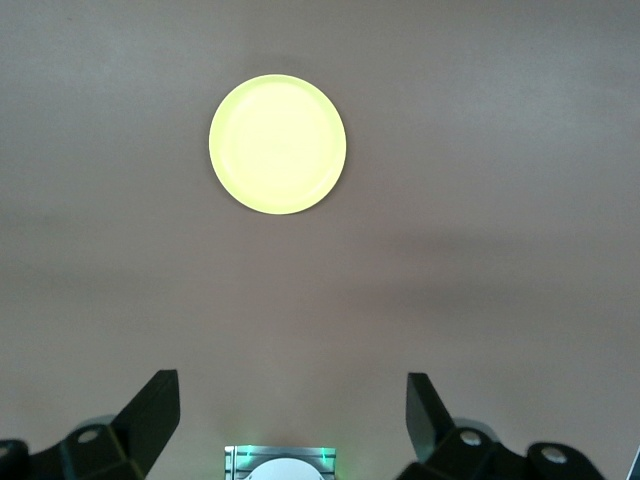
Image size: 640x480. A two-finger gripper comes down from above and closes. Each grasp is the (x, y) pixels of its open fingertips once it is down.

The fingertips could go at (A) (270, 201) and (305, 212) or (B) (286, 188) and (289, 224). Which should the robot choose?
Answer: B

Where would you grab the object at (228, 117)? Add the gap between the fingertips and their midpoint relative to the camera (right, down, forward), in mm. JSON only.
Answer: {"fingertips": [[233, 81], [252, 108]], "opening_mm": 41, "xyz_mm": [-106, -196, 515]}

